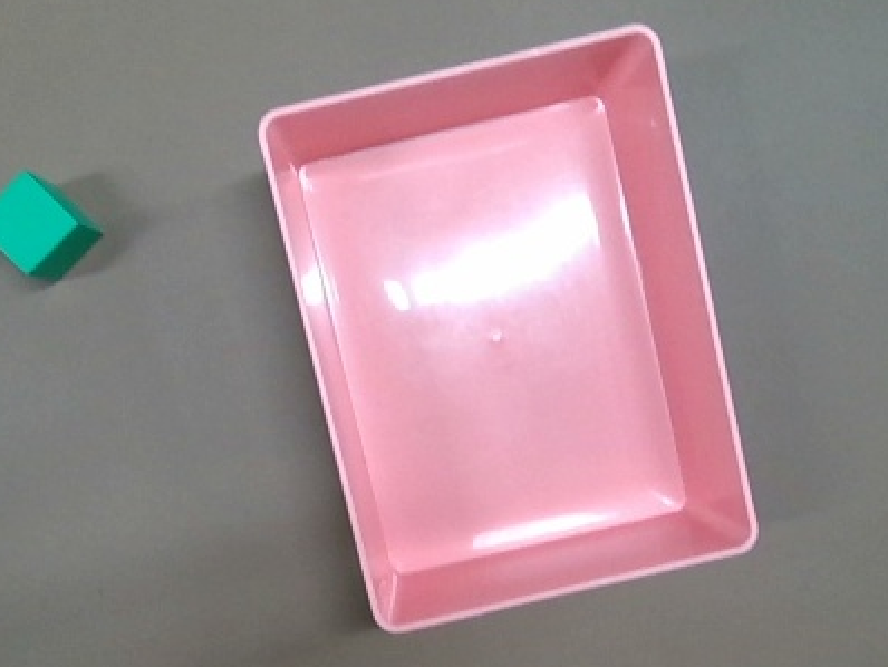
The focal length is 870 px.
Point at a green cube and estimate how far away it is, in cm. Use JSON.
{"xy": [36, 228], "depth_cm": 55.6}
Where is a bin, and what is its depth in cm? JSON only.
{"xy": [703, 378], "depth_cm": 55.2}
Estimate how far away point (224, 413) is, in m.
0.619
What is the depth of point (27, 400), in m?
0.617
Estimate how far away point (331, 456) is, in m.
0.623
